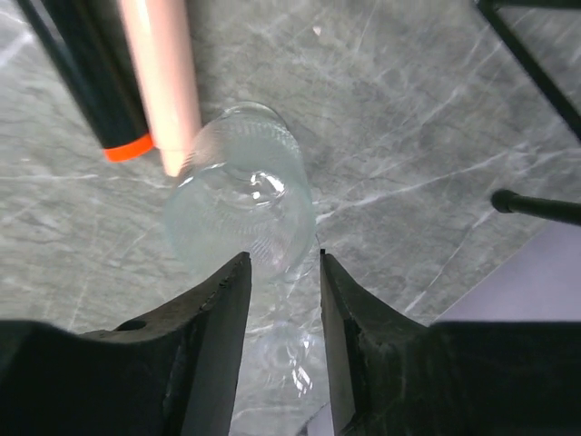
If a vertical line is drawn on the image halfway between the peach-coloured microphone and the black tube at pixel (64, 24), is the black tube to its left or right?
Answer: left
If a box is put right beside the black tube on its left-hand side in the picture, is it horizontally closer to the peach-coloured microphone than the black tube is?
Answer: no
